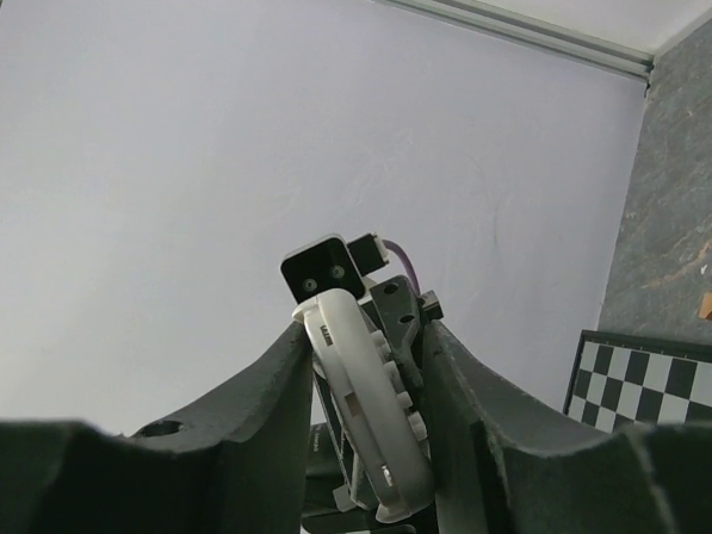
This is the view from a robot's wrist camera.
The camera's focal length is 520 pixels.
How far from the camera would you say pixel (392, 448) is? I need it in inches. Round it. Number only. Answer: 4
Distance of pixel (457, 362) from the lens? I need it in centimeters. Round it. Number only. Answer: 11
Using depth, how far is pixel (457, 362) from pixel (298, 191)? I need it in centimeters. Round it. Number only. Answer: 67
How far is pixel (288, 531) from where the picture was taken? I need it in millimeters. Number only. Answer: 99
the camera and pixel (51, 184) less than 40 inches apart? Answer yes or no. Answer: Yes
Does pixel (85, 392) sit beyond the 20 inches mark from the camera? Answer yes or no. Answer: Yes
